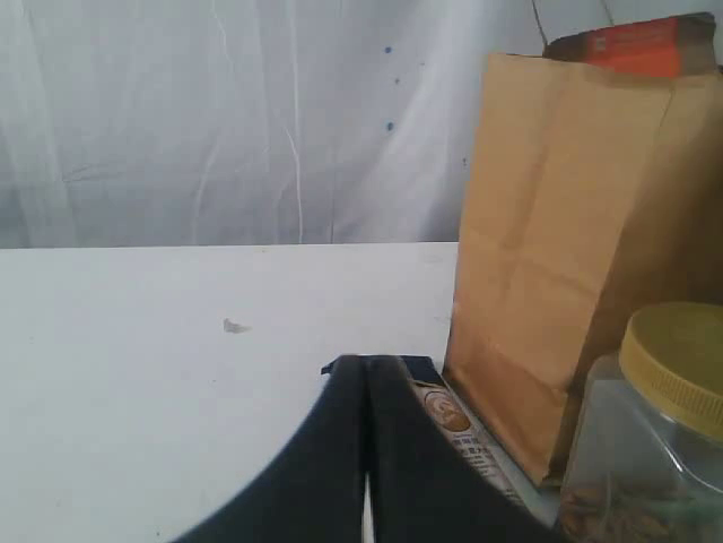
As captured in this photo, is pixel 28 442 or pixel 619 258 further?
pixel 28 442

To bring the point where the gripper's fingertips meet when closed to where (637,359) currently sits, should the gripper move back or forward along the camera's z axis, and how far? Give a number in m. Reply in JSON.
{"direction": "forward", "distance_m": 0.130}

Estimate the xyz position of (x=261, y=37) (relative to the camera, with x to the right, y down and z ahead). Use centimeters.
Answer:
(-12.1, -25.8, 69.1)

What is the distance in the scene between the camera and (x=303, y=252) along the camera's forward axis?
0.71 metres

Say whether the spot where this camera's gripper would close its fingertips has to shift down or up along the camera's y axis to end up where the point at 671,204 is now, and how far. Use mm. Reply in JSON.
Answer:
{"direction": "up", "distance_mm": 52}

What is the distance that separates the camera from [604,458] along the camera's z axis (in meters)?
0.28

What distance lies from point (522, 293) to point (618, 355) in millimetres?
76

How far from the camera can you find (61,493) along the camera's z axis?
321 mm

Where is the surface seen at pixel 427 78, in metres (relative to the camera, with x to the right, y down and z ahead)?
(0.090, -0.223, 0.741)

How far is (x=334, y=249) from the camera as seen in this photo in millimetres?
735

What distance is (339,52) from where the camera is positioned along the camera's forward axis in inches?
28.05

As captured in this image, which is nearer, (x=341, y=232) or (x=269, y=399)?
(x=269, y=399)

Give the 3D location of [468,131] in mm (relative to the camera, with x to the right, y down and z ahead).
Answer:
(152, -160, 776)

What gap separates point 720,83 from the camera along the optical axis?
0.24m

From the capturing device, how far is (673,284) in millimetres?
287

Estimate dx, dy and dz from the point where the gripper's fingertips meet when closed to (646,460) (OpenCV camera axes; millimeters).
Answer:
(128, 64, 133)

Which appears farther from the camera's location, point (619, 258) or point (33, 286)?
point (33, 286)

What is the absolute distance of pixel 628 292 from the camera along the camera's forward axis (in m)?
0.29

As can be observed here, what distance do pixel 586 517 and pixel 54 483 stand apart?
11.83 inches

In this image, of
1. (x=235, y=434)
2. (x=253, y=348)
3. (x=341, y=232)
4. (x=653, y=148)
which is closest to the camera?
(x=653, y=148)

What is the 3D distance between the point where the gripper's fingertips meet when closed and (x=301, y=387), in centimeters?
32.9

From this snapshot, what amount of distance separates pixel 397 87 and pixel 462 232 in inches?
15.47

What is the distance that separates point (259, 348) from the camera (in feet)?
1.59

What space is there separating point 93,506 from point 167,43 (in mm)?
539

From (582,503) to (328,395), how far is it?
27.0 centimetres

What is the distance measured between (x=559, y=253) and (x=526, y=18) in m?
0.53

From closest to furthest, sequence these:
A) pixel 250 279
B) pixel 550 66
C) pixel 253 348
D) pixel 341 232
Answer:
1. pixel 550 66
2. pixel 253 348
3. pixel 250 279
4. pixel 341 232
